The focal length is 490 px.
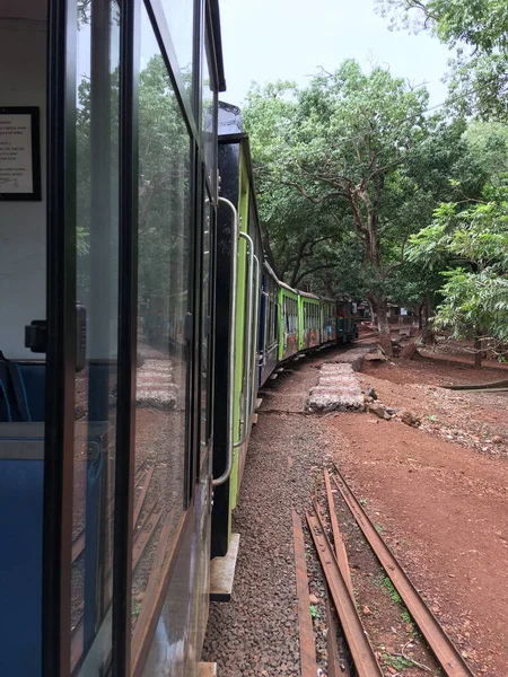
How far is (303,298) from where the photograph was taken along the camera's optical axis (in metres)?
16.8

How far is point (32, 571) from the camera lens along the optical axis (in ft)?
3.75

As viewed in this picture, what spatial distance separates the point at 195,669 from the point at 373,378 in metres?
13.4

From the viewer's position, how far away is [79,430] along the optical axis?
777 mm

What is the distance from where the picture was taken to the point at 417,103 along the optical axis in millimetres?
17281

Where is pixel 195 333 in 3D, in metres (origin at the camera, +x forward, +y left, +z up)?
(1.72, 0.20, 0.02)

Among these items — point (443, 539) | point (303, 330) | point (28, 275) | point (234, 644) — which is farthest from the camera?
point (303, 330)

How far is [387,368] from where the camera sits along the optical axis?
63.0ft

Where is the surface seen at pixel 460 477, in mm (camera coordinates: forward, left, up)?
(6574, -2748, -1860)

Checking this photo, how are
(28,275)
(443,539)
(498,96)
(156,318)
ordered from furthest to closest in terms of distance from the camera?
(498,96) > (443,539) > (28,275) > (156,318)

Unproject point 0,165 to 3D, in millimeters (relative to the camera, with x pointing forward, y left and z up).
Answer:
(2375, 1221, 835)

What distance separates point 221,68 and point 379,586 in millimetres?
3887

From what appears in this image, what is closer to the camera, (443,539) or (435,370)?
(443,539)

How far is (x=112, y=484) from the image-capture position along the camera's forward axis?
3.00 ft

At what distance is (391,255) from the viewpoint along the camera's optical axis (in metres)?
22.9

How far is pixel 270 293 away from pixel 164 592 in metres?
7.94

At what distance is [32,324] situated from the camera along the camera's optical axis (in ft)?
2.15

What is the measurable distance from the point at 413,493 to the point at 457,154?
16.3 m

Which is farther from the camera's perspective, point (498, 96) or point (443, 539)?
point (498, 96)

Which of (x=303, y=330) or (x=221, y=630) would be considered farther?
(x=303, y=330)

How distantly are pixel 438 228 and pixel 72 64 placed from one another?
9827 mm

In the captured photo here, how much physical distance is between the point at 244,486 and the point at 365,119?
1518 cm

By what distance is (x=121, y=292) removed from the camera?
2.97 feet
